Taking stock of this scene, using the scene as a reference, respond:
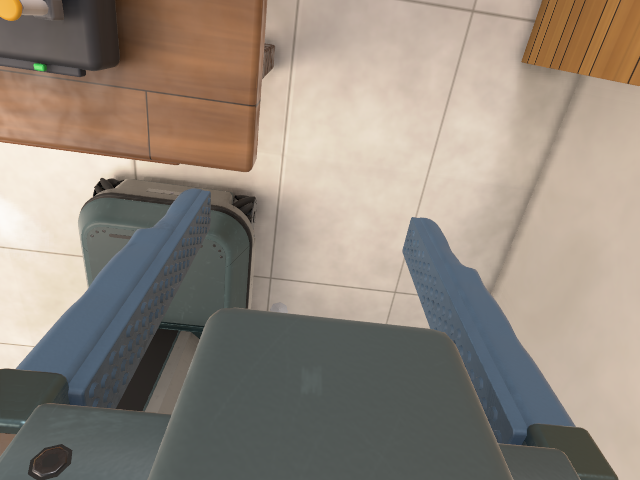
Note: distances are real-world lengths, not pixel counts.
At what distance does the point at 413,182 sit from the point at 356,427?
50.97 inches

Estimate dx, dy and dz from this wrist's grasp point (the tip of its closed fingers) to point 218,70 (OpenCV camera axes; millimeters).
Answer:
(-103, -172, 263)

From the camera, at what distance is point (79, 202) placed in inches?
51.65

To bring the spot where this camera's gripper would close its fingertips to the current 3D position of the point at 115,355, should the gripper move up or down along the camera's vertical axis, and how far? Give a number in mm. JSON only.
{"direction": "down", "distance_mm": 31}

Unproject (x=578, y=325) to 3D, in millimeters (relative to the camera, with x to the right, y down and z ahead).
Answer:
(653, 216, 1029)

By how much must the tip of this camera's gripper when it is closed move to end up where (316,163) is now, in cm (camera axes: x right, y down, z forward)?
(-0.7, -22.8, 108.4)

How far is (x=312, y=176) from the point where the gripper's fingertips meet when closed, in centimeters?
112.1

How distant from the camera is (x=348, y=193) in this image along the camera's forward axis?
1300 millimetres

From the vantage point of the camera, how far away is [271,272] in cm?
144.0

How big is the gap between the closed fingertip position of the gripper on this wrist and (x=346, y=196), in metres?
1.147

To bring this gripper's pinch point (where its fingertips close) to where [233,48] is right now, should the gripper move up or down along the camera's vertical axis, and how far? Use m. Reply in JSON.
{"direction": "up", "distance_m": 0.191}

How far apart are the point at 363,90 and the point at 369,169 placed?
234mm

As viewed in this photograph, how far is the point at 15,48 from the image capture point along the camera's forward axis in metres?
0.371

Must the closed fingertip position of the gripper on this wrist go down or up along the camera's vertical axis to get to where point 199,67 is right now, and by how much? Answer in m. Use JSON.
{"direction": "up", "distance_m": 0.175}

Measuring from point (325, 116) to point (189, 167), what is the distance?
44.6 cm

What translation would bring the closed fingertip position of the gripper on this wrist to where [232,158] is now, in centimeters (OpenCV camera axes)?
(-9.8, -8.8, 30.8)

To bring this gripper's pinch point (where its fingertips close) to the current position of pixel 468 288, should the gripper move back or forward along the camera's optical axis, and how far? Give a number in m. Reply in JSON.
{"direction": "back", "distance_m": 0.046}

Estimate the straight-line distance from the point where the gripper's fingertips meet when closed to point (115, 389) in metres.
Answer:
0.098

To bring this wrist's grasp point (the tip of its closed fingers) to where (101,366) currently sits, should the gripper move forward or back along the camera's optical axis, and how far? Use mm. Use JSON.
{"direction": "back", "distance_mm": 88}

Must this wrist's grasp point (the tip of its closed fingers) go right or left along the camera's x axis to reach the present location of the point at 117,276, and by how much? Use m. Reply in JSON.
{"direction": "left", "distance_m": 0.047}
